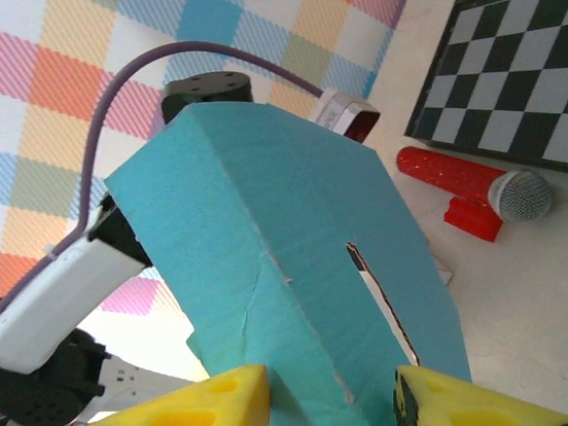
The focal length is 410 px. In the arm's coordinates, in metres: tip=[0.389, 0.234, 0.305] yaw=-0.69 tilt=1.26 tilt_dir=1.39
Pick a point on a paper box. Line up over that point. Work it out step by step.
Paper box: pixel (259, 211)
Going straight down, the gripper lands at: (339, 387)
Error right in the image ≈ 0.004 m
Error up in the image ≈ 0.038 m
Image right, in the arm's axes = (cos(yaw), sin(yaw)) = (cos(-0.69), sin(-0.69)) = (0.771, -0.637)
Image up, in the arm's axes = (-sin(yaw), cos(yaw)) = (0.637, 0.771)
Move = error right · image right + error up · image up = 0.004 · (0.771, -0.637) + 0.038 · (0.637, 0.771) = (0.027, 0.027) m
Goal = tip + move = (0.389, 0.234) + (0.027, 0.027) = (0.416, 0.261) m
Distance to move = √(0.027² + 0.027²) = 0.038 m
Lined up before moving (within 0.02 m)? 0.038 ≥ 0.02, so no
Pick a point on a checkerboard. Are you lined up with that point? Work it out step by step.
Checkerboard: pixel (542, 77)
Going straight down, the gripper lands at: (339, 387)
Error right in the image ≈ -0.015 m (as if seen from straight overhead; perspective puts the point's pixel right of the landing spot)
Error up in the image ≈ 0.288 m
Image right, in the arm's axes = (cos(yaw), sin(yaw)) = (cos(-0.69), sin(-0.69)) = (0.771, -0.637)
Image up, in the arm's axes = (-sin(yaw), cos(yaw)) = (0.637, 0.771)
Move = error right · image right + error up · image up = -0.015 · (0.771, -0.637) + 0.288 · (0.637, 0.771) = (0.172, 0.232) m
Goal = tip + move = (0.389, 0.234) + (0.172, 0.232) = (0.561, 0.466) m
Distance to move = √(0.172² + 0.232²) = 0.289 m
Lined up (within 0.02 m)? 0.289 ≥ 0.02, so no
